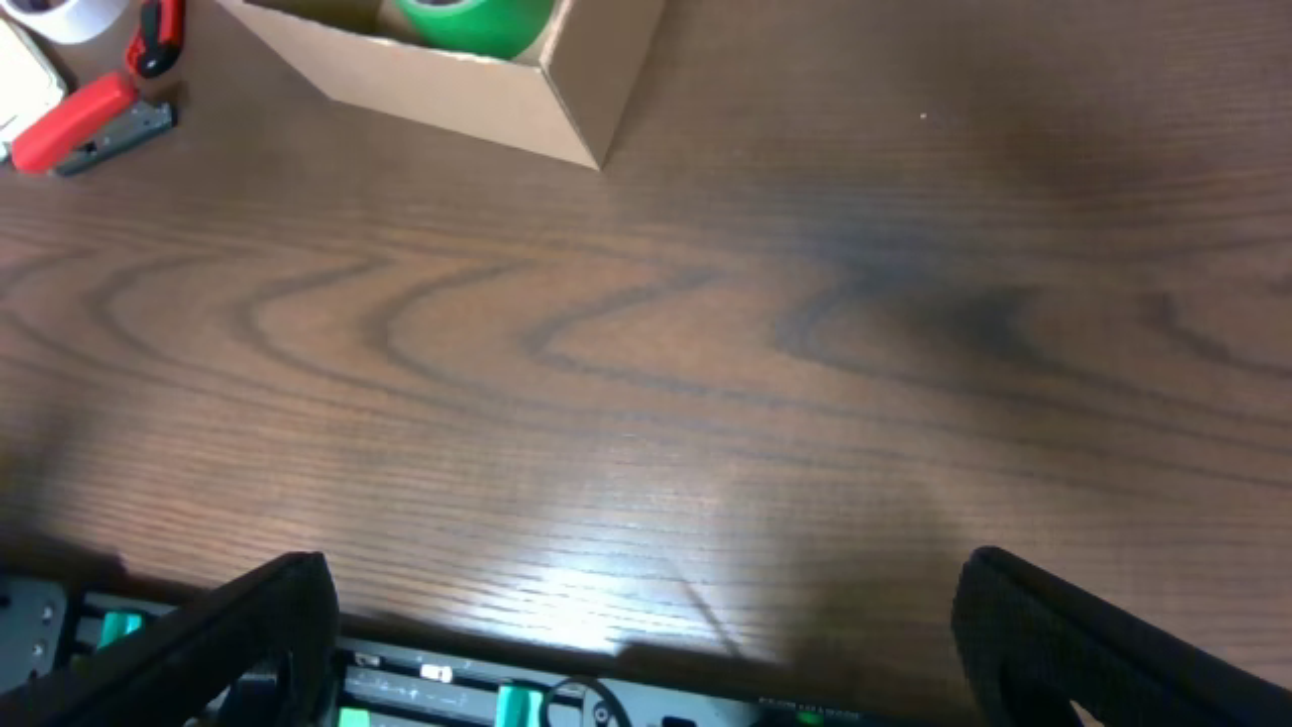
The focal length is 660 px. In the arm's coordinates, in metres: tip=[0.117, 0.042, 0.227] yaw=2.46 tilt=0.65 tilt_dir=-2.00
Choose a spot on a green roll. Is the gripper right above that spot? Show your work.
Green roll: at (451, 31)
Where the gripper would land: (731, 524)
Offset right in the picture ≈ -0.147 m
Offset up in the picture ≈ 0.263 m
Picture right, in the arm's axes = (cos(yaw), sin(yaw)) = (cos(2.46), sin(2.46)) = (-0.777, 0.630)
Picture up, in the arm's axes = (-sin(yaw), cos(yaw)) = (-0.630, -0.777)
Move = offset right × picture right + offset up × picture up = -0.147 × (-0.777, 0.630) + 0.263 × (-0.630, -0.777) = (-0.051, -0.297) m
Target = tip + move = (0.117, 0.042) + (-0.051, -0.297) = (0.066, -0.255) m
Distance to move = √((-0.051)² + (-0.297)²) = 0.301 m
Lined up (within 0.02 m)? 0.301 ≥ 0.02, so no
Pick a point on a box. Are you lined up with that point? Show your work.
Box: at (540, 101)
Where the gripper would land: (731, 524)
Offset right in the picture ≈ -0.082 m
Offset up in the picture ≈ 0.195 m
Picture right, in the arm's axes = (cos(yaw), sin(yaw)) = (cos(2.46), sin(2.46)) = (-0.777, 0.630)
Picture up, in the arm's axes = (-sin(yaw), cos(yaw)) = (-0.630, -0.777)
Move = offset right × picture right + offset up × picture up = -0.082 × (-0.777, 0.630) + 0.195 × (-0.630, -0.777) = (-0.059, -0.203) m
Target = tip + move = (0.117, 0.042) + (-0.059, -0.203) = (0.058, -0.161) m
Distance to move = √((-0.059)² + (-0.203)²) = 0.211 m
Lined up (within 0.02 m)? 0.211 ≥ 0.02, so no
